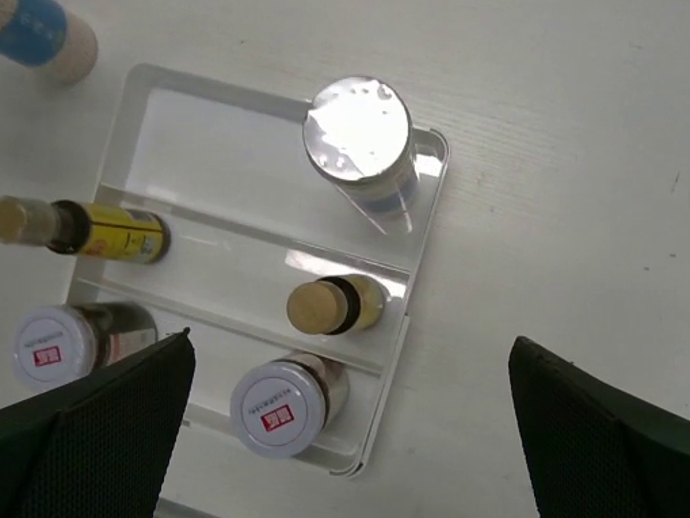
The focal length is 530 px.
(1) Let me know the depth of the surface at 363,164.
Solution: 28.2 cm
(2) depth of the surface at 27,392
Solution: 48.6 cm
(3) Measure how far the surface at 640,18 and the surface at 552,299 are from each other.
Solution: 22.8 cm
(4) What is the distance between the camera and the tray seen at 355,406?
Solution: 42.6 cm
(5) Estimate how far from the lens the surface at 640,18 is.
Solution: 40.7 cm
